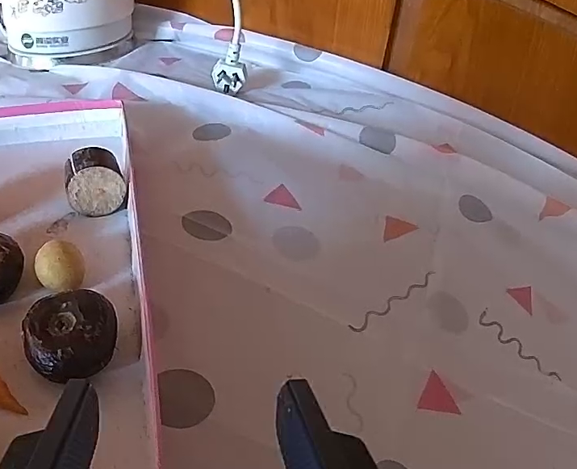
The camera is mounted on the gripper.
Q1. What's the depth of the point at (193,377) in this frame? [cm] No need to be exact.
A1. 21 cm.

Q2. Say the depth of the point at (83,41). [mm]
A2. 452 mm.

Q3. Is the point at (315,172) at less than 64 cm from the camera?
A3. Yes.

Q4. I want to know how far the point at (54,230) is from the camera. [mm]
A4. 261 mm.

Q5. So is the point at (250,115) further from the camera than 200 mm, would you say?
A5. Yes.

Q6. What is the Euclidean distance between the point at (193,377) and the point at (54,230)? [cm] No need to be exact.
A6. 12 cm.

